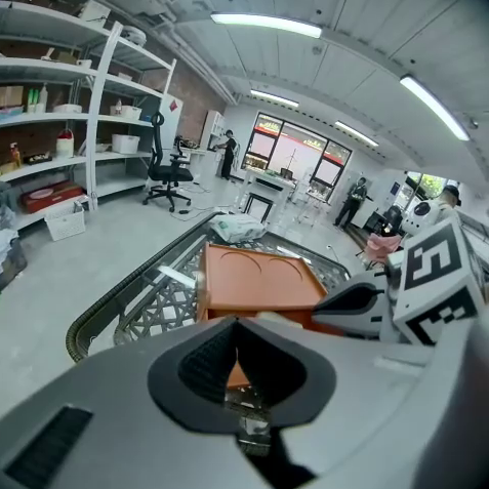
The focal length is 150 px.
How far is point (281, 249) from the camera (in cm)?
56.2
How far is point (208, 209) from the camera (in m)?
2.382
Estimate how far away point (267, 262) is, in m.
0.323
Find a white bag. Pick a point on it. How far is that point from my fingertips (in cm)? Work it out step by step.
Where the fingertips would meet: pixel (241, 310), depth ≈ 11.0 cm
White bag: pixel (238, 228), depth ≈ 46.7 cm
Ahead = object depth − fingertip depth = 46.7 − 11.0 = 35.7 cm
Right of the fingertips ≈ 1.6 cm
Down from the fingertips ≈ -8.8 cm
Total distance = √(ahead² + right² + down²) = √(35.7² + 1.6² + (-8.8)²) = 36.8 cm
